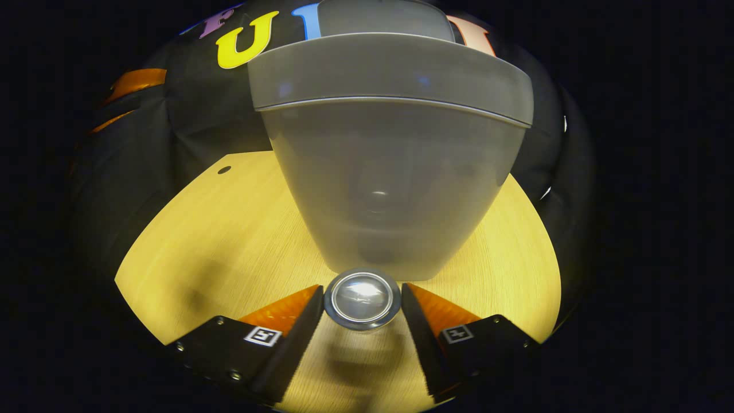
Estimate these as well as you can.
Q: How far away does the wooden table near (218,229) sit from the point where this was shot (inches)? Reply in plain English.
A: It's roughly 11.8 in from the lens.
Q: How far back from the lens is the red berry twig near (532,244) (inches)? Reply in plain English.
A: I can't spot any red berry twig.
Q: Locate the grey bin with one point.
A: (390,172)
